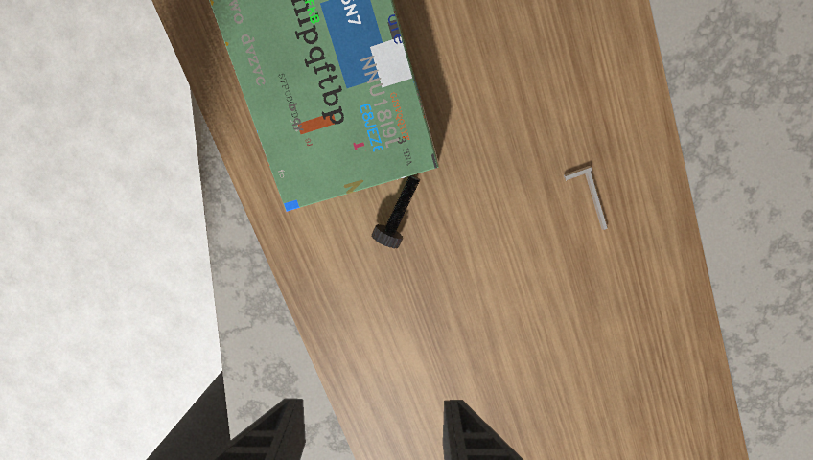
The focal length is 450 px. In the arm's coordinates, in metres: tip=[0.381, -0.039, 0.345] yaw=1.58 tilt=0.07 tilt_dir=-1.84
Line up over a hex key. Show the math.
Hex key: pixel (592, 191)
Going straight down, the gripper lands at: (417, 215)
Offset right in the picture ≈ 0.134 m
Offset up in the picture ≈ 0.024 m
Picture right, in the arm's axes = (cos(yaw), sin(yaw)) = (cos(1.58), sin(1.58)) = (-0.009, 1.000)
Picture up, in the arm's axes = (-sin(yaw), cos(yaw)) = (-1.000, -0.009)
Move = offset right · picture right + offset up · picture up = 0.134 · (-0.009, 1.000) + 0.024 · (-1.000, -0.009) = (-0.025, 0.134) m
New position = tip + move = (0.381, -0.039) + (-0.025, 0.134) = (0.356, 0.095) m
Length of the move = √((-0.025)² + 0.134²) = 0.136 m
Already lined up (within 0.02 m)? 0.136 ≥ 0.02, so no
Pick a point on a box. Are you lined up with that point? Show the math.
Box: pixel (328, 93)
Going straight down, the gripper lands at: (417, 215)
Offset right in the picture ≈ -0.061 m
Offset up in the picture ≈ 0.092 m
Picture right, in the arm's axes = (cos(yaw), sin(yaw)) = (cos(1.58), sin(1.58)) = (-0.009, 1.000)
Picture up, in the arm's axes = (-sin(yaw), cos(yaw)) = (-1.000, -0.009)
Move = offset right · picture right + offset up · picture up = -0.061 · (-0.009, 1.000) + 0.092 · (-1.000, -0.009) = (-0.091, -0.062) m
New position = tip + move = (0.381, -0.039) + (-0.091, -0.062) = (0.290, -0.101) m
Length of the move = √((-0.091)² + (-0.062)²) = 0.110 m
Lined up (within 0.02 m)? 0.110 ≥ 0.02, so no
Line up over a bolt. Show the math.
Bolt: pixel (396, 217)
Going straight down, the gripper lands at: (417, 215)
Offset right in the picture ≈ -0.015 m
Offset up in the picture ≈ 0.001 m
Picture right, in the arm's axes = (cos(yaw), sin(yaw)) = (cos(1.58), sin(1.58)) = (-0.009, 1.000)
Picture up, in the arm's axes = (-sin(yaw), cos(yaw)) = (-1.000, -0.009)
Move = offset right · picture right + offset up · picture up = -0.015 · (-0.009, 1.000) + 0.001 · (-1.000, -0.009) = (-0.001, -0.015) m
New position = tip + move = (0.381, -0.039) + (-0.001, -0.015) = (0.380, -0.054) m
Length of the move = √((-0.001)² + (-0.015)²) = 0.015 m
Already lined up (within 0.02 m)? 0.015 < 0.02, so yes
